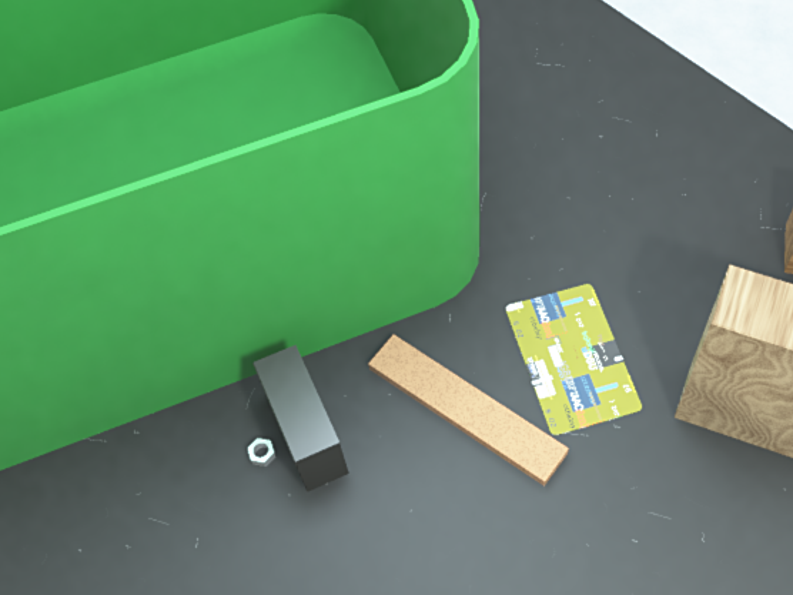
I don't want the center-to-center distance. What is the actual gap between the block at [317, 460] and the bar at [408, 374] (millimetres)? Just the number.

35

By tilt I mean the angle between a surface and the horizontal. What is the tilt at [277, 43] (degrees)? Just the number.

0

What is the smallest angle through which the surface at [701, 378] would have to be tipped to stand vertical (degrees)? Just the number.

0

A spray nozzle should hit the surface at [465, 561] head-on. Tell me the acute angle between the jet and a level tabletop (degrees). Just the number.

90

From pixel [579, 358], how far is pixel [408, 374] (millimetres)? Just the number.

99

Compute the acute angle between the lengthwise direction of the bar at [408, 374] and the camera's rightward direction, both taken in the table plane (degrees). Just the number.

38

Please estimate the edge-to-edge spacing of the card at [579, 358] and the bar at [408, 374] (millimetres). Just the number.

4

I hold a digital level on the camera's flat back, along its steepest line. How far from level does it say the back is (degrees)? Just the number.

30

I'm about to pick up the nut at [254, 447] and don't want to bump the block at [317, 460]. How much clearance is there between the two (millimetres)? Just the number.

7

